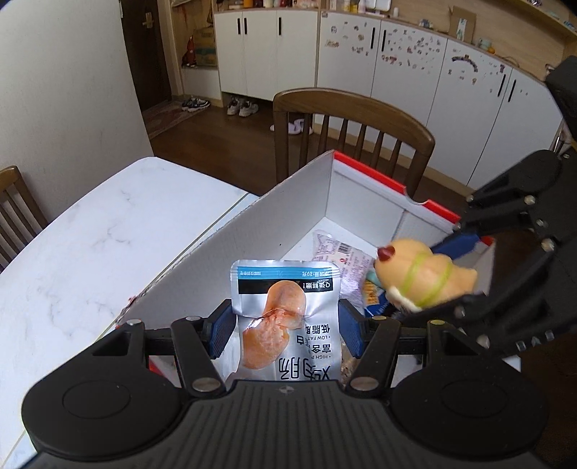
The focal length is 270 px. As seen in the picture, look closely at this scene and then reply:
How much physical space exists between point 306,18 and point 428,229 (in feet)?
5.980

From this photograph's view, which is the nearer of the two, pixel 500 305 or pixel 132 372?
pixel 132 372

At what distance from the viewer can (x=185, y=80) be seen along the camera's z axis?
7.723 feet

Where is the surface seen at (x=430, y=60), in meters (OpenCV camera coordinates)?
(0.823, -1.041, 1.130)

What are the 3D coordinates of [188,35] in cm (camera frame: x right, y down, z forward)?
(-98.9, -207.6, 199.6)

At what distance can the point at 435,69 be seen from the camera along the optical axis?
1.151m

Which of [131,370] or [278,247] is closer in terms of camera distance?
[131,370]

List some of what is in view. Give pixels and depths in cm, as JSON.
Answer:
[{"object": "desk", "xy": [89, 245], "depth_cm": 33.9}, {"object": "silver chicken-breast snack pouch", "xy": [286, 310], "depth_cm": 15.3}]

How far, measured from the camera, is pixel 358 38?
1.282 meters

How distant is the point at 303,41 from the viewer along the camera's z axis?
1.482 metres

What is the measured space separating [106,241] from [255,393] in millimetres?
396

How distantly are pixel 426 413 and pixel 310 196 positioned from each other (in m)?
0.277

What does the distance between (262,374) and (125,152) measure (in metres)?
1.252

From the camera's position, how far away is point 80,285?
295 mm

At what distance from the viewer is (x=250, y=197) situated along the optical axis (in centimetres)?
40.4

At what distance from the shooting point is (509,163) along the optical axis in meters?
1.206

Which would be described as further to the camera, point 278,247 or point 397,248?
point 278,247

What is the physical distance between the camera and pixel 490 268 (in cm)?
19.5
